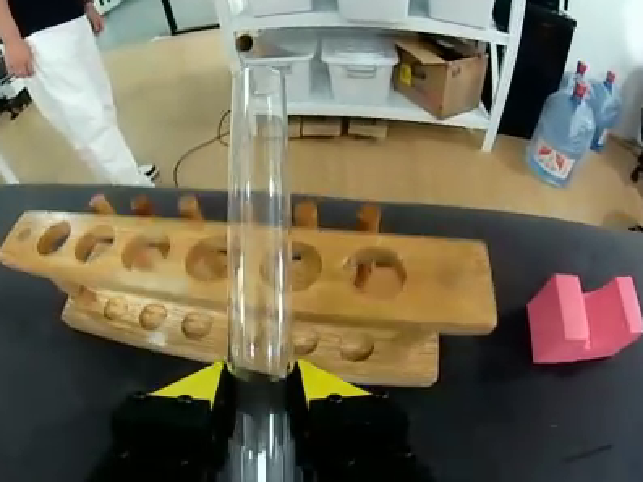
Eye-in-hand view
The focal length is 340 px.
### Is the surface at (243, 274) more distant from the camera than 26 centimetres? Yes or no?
No

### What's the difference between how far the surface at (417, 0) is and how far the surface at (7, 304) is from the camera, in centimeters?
~87 centimetres

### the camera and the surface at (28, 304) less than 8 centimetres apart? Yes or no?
No

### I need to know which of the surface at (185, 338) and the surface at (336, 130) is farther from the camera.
The surface at (336, 130)

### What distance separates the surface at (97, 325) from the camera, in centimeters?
~18 centimetres

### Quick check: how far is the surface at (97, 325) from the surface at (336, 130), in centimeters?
~144 centimetres

